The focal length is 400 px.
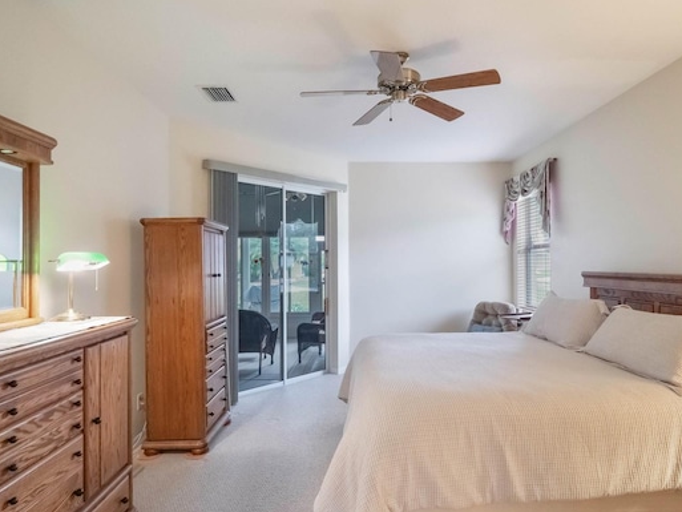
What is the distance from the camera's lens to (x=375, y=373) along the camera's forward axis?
222 centimetres

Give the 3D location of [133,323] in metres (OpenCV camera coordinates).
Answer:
(-1.08, 0.35, 2.16)

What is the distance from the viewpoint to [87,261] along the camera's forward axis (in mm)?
2132

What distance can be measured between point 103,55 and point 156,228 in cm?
115

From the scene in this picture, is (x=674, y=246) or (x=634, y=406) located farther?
(x=674, y=246)

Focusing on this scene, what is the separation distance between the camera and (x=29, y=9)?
7.07ft

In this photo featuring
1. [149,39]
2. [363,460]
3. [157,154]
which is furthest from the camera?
[157,154]

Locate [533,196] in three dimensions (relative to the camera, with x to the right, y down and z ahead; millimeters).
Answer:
(2296, -709, 4574)

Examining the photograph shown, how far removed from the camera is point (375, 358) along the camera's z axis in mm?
2541

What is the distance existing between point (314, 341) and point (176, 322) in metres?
2.23

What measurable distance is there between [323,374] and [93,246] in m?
3.08

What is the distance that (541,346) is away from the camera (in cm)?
275

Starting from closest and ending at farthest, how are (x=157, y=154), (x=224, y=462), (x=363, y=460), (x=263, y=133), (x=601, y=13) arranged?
(x=363, y=460) → (x=601, y=13) → (x=224, y=462) → (x=157, y=154) → (x=263, y=133)

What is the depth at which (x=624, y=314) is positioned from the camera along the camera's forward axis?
239cm

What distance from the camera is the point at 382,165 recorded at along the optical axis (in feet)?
17.0

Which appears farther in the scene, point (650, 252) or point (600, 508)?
point (650, 252)

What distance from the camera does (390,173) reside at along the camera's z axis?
17.0 ft

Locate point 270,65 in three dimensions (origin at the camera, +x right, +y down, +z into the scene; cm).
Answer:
(-45, -125, 264)

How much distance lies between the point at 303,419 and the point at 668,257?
122 inches

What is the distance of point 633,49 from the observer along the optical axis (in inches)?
91.5

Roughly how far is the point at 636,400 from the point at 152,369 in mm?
3007

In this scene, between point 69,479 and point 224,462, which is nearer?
point 69,479

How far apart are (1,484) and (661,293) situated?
11.2 feet
